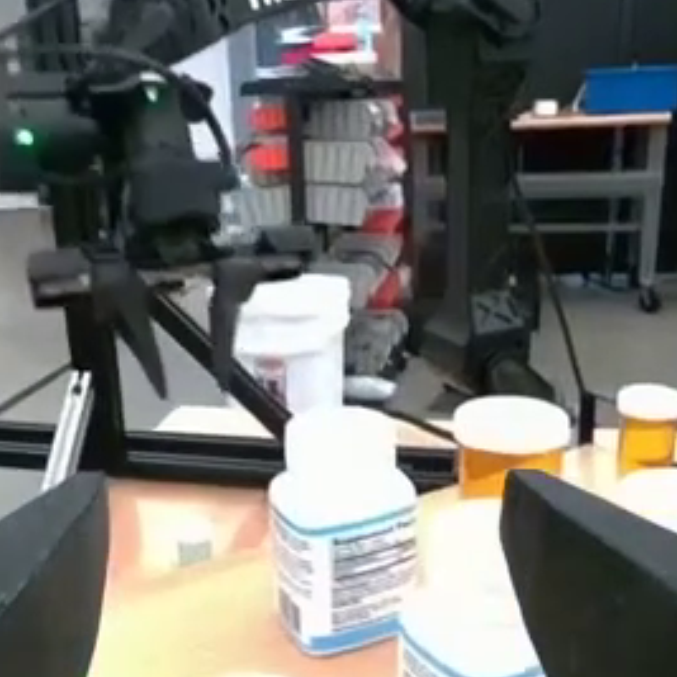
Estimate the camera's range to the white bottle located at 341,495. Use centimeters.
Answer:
~28.2 centimeters
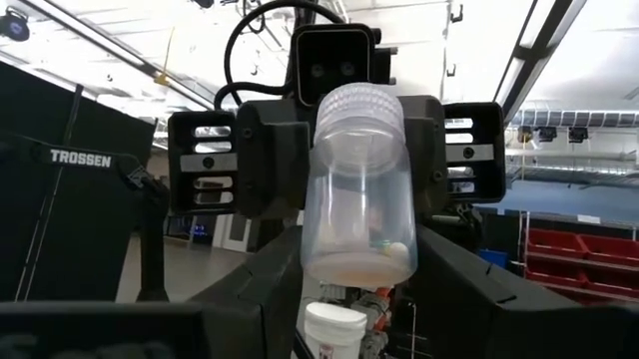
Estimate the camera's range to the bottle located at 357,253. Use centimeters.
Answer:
~8.0 centimeters
